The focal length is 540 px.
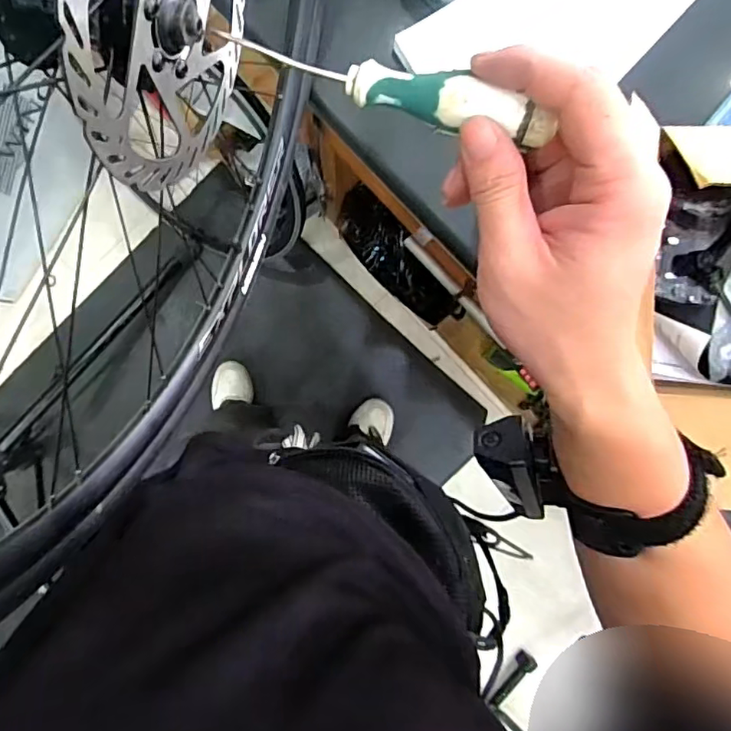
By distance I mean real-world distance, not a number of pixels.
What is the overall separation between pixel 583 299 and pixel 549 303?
1.2 cm

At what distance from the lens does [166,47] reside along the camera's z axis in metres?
0.23

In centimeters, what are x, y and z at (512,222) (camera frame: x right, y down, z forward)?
(5.6, -5.8, 22.0)

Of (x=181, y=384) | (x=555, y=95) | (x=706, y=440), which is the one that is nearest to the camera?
(x=555, y=95)

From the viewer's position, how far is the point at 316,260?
54.47 inches

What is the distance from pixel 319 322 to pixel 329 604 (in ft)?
3.75

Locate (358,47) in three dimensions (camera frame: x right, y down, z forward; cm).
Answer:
(-1.0, -33.8, 54.5)

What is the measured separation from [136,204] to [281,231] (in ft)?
1.97

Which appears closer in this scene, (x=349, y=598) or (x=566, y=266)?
(x=566, y=266)

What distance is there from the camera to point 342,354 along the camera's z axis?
1.44m

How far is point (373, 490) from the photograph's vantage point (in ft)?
1.47

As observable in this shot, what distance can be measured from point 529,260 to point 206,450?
1.304 ft

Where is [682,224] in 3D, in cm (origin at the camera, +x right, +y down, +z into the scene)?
(27.6, -13.1, 52.0)

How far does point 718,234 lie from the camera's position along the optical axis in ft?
1.69

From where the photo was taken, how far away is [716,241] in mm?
514

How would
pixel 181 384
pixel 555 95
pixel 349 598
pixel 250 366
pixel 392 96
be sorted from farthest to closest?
pixel 250 366
pixel 181 384
pixel 349 598
pixel 392 96
pixel 555 95

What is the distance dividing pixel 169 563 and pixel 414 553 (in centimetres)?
19.3

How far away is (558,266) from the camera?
0.704 feet

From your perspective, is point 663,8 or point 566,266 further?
point 663,8

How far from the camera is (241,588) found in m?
0.29

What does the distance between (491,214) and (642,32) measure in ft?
1.62

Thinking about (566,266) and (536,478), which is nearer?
(566,266)

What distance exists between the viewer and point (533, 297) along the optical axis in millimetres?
223
